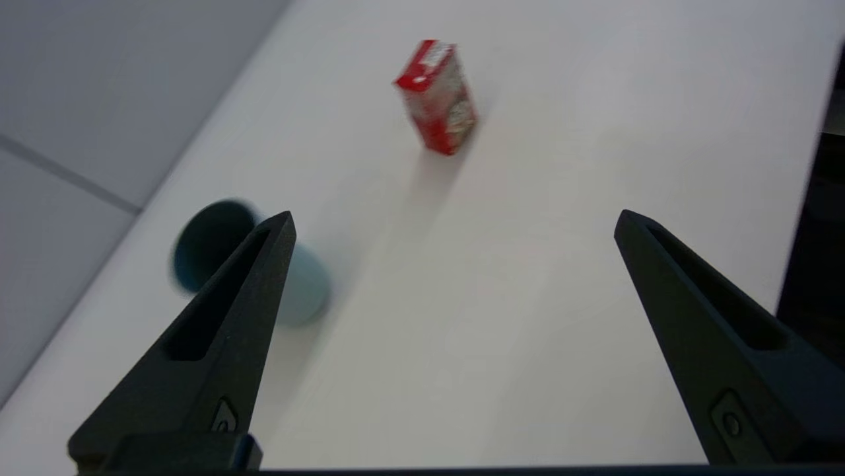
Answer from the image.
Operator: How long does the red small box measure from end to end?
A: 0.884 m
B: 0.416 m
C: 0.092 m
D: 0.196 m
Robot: C
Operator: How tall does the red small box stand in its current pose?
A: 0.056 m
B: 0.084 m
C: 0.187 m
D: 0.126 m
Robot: B
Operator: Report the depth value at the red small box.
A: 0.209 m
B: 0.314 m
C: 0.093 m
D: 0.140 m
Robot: B
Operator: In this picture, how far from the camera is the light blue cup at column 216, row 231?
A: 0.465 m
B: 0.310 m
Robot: B
